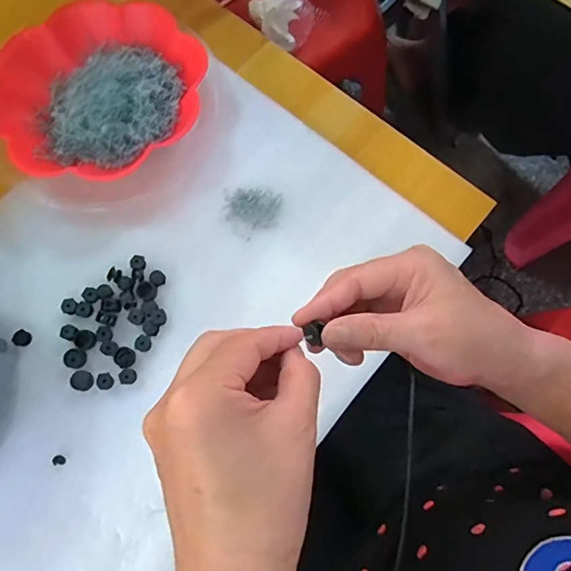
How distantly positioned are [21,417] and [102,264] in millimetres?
152

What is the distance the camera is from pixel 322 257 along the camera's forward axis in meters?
0.469

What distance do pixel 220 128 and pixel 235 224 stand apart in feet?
0.360

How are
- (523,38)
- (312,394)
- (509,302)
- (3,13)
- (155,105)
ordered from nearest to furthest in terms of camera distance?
(312,394) → (155,105) → (523,38) → (3,13) → (509,302)

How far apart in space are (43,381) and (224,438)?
30.0cm

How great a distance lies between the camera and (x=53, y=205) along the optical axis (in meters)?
0.467

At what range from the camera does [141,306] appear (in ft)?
1.441

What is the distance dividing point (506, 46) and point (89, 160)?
529 millimetres

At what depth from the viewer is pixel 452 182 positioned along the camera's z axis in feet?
1.613

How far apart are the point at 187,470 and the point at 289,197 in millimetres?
325

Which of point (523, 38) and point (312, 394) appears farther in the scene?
point (523, 38)

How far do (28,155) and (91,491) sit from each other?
31.6 cm

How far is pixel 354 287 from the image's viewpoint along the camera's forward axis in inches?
10.95

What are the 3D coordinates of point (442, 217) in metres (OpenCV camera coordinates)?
(0.157, -0.068, 0.471)

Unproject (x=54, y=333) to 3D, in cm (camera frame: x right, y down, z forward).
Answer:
(-21.3, 4.4, 43.5)

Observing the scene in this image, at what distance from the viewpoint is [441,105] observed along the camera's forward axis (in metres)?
0.921

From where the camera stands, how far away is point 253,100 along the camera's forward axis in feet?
1.658

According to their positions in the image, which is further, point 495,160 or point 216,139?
point 495,160

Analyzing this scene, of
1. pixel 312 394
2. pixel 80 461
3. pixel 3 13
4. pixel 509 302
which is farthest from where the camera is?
pixel 509 302

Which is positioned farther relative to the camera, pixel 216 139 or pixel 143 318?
pixel 216 139

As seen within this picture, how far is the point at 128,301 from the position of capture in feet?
1.437

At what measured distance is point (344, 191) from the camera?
0.472m

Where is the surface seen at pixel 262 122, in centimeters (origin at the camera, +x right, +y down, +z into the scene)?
(-2.4, -17.2, 49.7)
